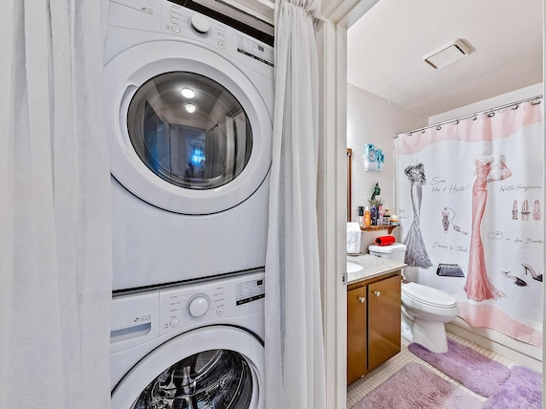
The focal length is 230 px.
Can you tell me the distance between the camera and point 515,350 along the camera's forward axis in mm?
1676

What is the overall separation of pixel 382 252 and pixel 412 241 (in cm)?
54

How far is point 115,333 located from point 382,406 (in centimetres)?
156

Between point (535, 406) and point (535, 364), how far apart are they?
492mm

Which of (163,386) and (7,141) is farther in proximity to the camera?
(163,386)

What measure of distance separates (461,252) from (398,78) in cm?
167

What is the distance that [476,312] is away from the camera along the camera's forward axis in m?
1.84

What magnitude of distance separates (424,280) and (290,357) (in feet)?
6.56

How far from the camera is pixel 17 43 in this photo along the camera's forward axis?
0.52 m

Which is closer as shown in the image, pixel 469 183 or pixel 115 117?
pixel 115 117

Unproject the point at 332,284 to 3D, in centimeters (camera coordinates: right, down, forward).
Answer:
(27, 36, 100)

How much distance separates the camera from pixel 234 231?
80 cm

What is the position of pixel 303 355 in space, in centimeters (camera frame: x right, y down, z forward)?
(11, 54, 80)

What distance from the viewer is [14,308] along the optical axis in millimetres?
508

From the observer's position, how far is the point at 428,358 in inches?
67.2

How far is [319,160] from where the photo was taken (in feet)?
3.27

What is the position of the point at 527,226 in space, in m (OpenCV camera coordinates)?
(1.88, 0.16, 1.57)

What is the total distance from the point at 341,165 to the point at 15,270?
1.04 m

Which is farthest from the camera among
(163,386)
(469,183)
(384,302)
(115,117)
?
(469,183)

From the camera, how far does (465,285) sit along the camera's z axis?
1901mm

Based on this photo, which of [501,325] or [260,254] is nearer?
[260,254]

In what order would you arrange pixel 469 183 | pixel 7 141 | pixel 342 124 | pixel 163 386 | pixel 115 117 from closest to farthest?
1. pixel 7 141
2. pixel 115 117
3. pixel 163 386
4. pixel 342 124
5. pixel 469 183

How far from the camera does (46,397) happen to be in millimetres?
512
